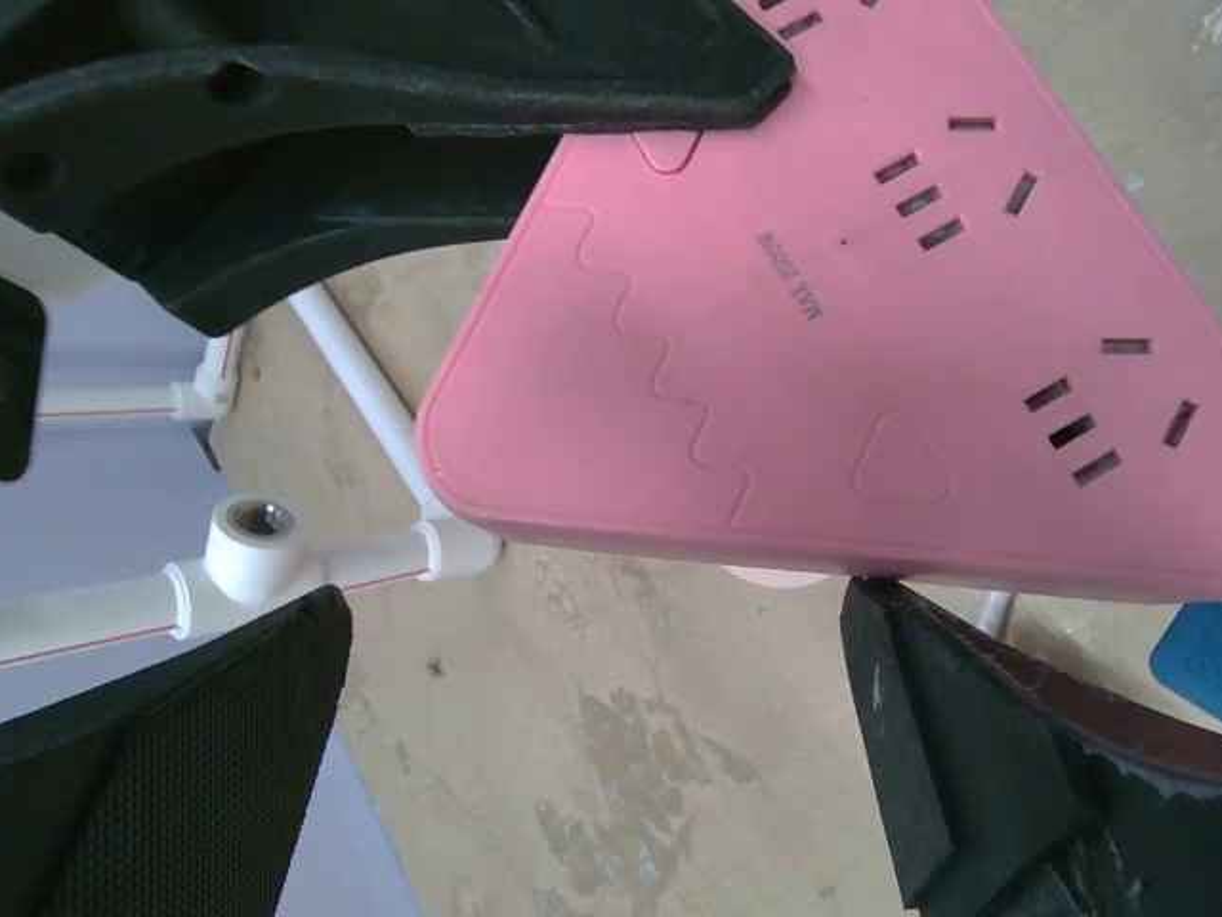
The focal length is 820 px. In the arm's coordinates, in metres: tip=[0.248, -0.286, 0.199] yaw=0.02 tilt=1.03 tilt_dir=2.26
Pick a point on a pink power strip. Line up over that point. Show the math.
Pink power strip: at (844, 352)
Spot straight below the gripper: (1017, 498)
Offset right in the image: about 0.042 m, after correcting for the viewing angle (in raw pixels, the point is left of the landing spot)
Offset up in the image: about 0.044 m
Image right, in the arm's axes = (cos(yaw), sin(yaw)) = (cos(0.02), sin(0.02)) = (1.000, 0.020)
Image up, in the arm's axes = (-sin(yaw), cos(yaw)) = (-0.020, 1.000)
Move = offset right * image right + offset up * image up = 0.042 * (1.000, 0.020) + 0.044 * (-0.020, 1.000) = (0.041, 0.045) m
Target = tip + move = (0.248, -0.286) + (0.041, 0.045) = (0.289, -0.241) m
Length of the move = sqrt(0.041^2 + 0.045^2) = 0.061 m
Lined up already (within 0.02 m)? 0.061 >= 0.02, so no
